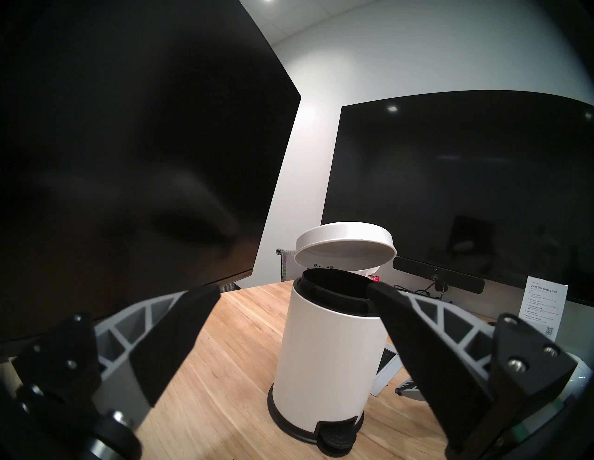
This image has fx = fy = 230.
Operator: depth check: the surface at x=220, y=191 vs the surface at x=127, y=196, which is farther
Answer in a sentence.
Robot: That would be the surface at x=220, y=191.
Operator: Next, the distance between the surface at x=360, y=174 and the surface at x=127, y=196. Tell me briefly.
Robot: Approximately 55.8 in.
Operator: what's the real distance the surface at x=220, y=191 to the surface at x=321, y=419
Tell me briefly.
Robot: 14.4 in
Operator: Please estimate how far the surface at x=416, y=79 lies from the surface at x=363, y=288. Tell me briefly.
Robot: Around 61.1 in.
